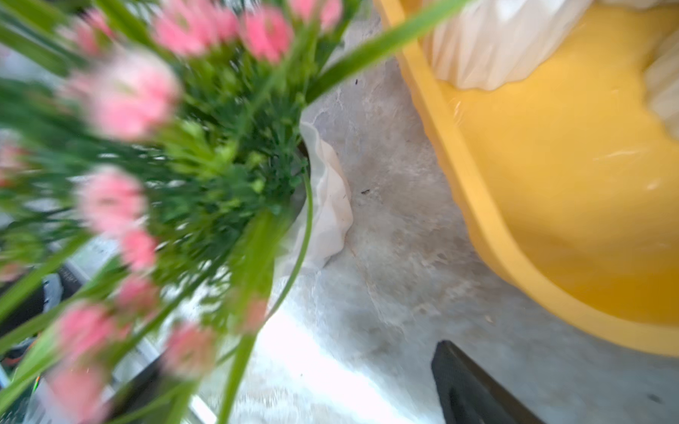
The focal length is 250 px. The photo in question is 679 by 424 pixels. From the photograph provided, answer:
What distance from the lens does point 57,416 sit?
0.581ft

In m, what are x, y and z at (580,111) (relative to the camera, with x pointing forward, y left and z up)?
(0.177, -0.153, 0.060)

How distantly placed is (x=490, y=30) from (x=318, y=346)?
8.32 inches

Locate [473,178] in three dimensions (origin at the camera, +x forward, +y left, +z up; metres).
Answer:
(0.131, -0.065, 0.015)

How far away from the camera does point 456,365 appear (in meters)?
0.085

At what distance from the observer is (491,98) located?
190 mm

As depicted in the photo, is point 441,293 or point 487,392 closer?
point 487,392

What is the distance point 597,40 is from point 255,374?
0.316 metres

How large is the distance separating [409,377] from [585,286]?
0.111 m

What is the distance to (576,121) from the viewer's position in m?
0.177

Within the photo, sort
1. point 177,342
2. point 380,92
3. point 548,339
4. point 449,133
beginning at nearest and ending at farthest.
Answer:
point 177,342 → point 449,133 → point 548,339 → point 380,92

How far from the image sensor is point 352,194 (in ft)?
0.642

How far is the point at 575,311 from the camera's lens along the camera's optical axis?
11.4cm

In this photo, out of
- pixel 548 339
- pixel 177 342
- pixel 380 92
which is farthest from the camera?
pixel 380 92

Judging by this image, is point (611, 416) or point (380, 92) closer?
point (611, 416)

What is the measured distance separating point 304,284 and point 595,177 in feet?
0.633

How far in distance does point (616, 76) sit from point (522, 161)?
7.4cm

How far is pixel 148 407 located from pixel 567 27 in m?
0.247

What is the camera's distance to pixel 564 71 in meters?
0.184

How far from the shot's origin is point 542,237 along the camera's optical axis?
0.550 ft

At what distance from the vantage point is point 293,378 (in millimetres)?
175

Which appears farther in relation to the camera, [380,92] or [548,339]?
[380,92]

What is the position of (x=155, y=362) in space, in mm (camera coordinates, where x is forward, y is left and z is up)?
(73, 56, -43)
